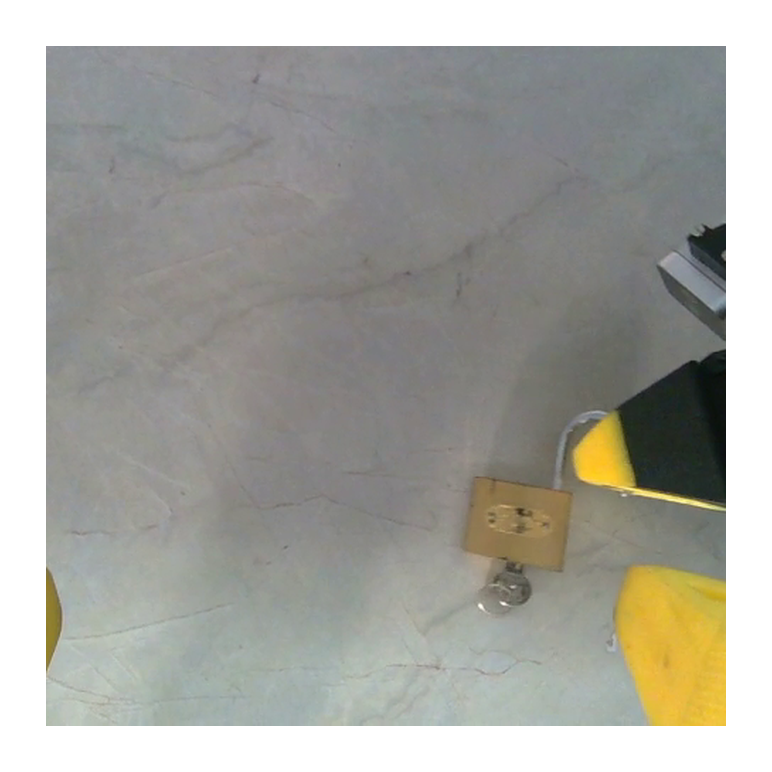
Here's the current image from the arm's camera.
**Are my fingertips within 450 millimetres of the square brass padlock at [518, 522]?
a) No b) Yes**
b) Yes

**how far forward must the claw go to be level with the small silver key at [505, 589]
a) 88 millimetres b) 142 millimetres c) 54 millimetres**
b) 142 millimetres

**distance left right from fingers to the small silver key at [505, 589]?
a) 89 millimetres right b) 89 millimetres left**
a) 89 millimetres right

